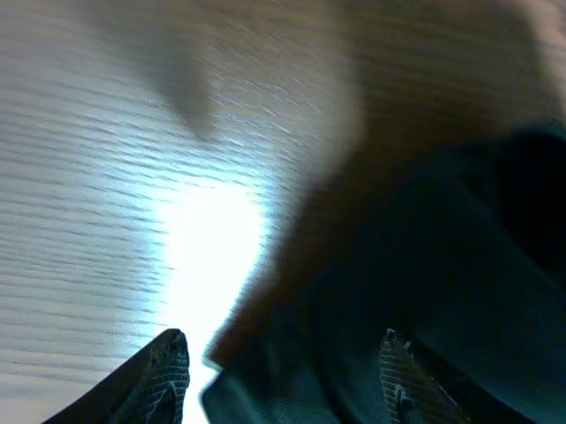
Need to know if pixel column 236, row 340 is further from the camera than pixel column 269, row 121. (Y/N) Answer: Y.
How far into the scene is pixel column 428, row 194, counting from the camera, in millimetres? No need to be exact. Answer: 137 millimeters.
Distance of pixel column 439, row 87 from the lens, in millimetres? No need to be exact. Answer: 136 millimeters.
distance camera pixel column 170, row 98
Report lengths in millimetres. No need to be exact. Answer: 126 millimeters.
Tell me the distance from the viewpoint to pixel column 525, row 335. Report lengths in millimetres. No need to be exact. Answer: 133 millimeters.
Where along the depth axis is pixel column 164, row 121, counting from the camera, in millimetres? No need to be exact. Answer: 129 millimeters.
